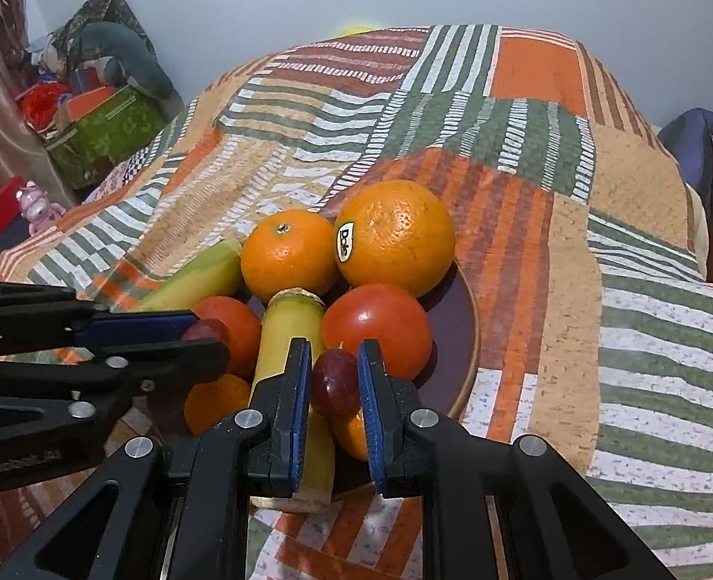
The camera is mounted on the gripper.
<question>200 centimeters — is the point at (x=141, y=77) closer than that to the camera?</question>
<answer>Yes.</answer>
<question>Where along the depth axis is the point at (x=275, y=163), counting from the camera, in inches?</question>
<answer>13.6 inches.</answer>
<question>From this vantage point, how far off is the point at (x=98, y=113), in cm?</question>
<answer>100.6 centimeters.</answer>
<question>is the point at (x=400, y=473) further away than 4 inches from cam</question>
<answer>No.</answer>
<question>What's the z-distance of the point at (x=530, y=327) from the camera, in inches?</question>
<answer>6.8 inches.</answer>
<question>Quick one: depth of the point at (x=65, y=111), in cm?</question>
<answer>89.6 centimeters.</answer>
